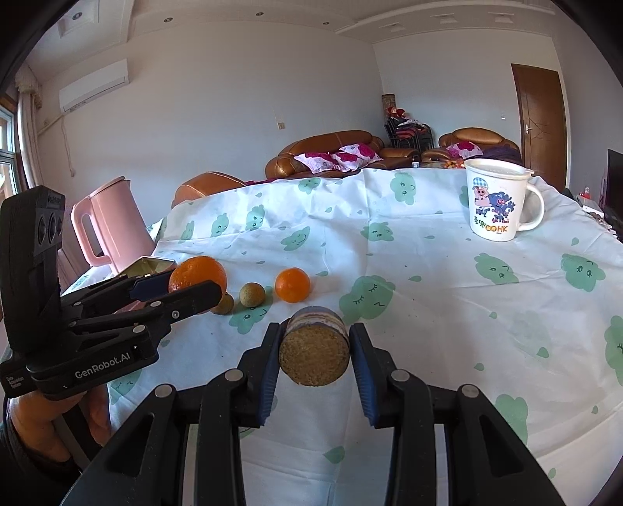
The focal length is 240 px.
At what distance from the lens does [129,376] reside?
17.5 centimetres

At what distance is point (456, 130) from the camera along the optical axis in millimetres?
2872

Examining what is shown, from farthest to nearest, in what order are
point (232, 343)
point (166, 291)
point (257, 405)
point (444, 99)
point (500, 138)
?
1. point (444, 99)
2. point (500, 138)
3. point (232, 343)
4. point (166, 291)
5. point (257, 405)

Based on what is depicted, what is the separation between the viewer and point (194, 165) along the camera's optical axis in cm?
215.8

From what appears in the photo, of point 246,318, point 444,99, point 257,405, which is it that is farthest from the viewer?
point 444,99

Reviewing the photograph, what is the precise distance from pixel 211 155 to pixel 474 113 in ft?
13.082

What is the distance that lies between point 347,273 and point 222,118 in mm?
2776

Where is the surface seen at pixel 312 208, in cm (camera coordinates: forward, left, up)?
(42.3, 0.4, 10.9)

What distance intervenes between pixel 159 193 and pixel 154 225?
6.226 feet

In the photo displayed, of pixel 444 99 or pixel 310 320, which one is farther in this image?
pixel 444 99

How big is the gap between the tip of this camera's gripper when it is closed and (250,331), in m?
0.107

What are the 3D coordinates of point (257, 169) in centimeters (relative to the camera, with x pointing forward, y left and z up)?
(265.4, 69.1, 119.0)

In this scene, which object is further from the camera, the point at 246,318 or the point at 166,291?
the point at 246,318

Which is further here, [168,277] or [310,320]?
[168,277]

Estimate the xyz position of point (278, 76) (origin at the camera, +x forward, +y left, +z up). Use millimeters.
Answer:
(2375, 469, 2526)

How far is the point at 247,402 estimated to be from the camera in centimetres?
6.6

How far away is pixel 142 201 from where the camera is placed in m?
1.902

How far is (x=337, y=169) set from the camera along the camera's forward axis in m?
2.427

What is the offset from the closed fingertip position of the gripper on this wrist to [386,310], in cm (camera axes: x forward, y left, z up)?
(6.6, -6.0, 0.1)

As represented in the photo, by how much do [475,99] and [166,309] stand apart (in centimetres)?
453.3

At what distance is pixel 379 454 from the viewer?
100 millimetres

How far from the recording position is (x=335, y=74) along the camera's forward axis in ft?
9.420

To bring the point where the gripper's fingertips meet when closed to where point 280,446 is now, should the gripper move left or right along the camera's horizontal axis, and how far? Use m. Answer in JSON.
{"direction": "left", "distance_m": 0.022}

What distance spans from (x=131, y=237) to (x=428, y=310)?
59.6cm

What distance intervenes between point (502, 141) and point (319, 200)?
12.313 feet

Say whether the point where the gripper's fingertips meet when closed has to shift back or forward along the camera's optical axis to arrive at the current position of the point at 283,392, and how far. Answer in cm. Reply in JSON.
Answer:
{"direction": "forward", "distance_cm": 2.3}

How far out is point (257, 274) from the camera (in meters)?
0.298
